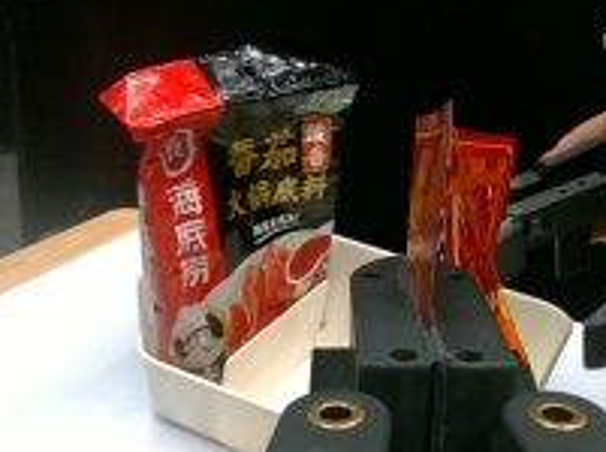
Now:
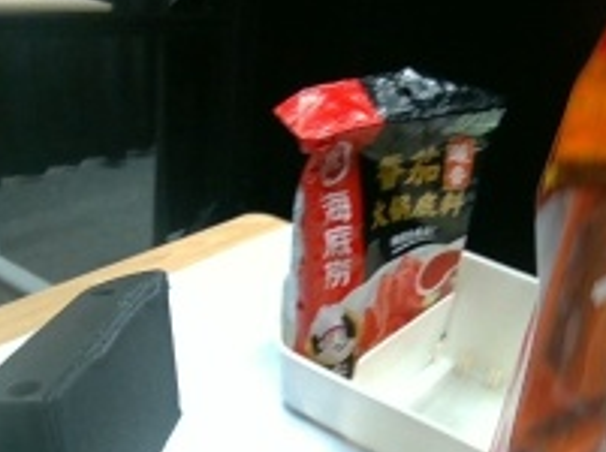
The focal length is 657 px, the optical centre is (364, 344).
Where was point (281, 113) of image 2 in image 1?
[107, 100]
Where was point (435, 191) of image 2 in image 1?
[295, 175]
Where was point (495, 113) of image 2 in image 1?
[348, 89]
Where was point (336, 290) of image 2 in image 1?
[196, 289]
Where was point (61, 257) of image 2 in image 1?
out of view
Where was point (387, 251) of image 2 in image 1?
[249, 242]
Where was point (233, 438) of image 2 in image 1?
out of view
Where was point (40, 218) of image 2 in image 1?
out of view
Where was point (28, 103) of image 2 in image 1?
out of view
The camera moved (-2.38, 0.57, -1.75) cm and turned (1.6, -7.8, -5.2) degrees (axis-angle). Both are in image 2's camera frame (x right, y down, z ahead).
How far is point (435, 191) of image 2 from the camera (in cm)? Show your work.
Same point in image 1: (295, 175)
Lens distortion: small
Corrected for the turn = (295, 175) rotated by (-1.6, 7.8, 5.2) degrees = (399, 194)
Disparity in x = 399 - 435 = -36 px
Pixels from centre = 399 - 364 = 35 px
Depth = (focal length * move right - pixels from centre * move ahead) / disparity = (657 * (-2.38) - 35 * (-1.75)) / (-36) = (-1563.66 - (-61.25)) / (-36) = -1502.41 / (-36) = 41.7 cm
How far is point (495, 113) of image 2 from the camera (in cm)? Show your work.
Same point in image 1: (348, 89)
Lens distortion: small
Corrected for the turn = (348, 89) rotated by (-1.6, 7.8, 5.2) degrees = (460, 112)
Disparity in x = 460 - 495 = -35 px
Pixels from centre = 460 - 364 = 96 px
Depth = (focal length * move right - pixels from centre * move ahead) / disparity = (657 * (-2.38) - 96 * (-1.75)) / (-35) = (-1563.66 - (-168)) / (-35) = -1395.66 / (-35) = 39.9 cm
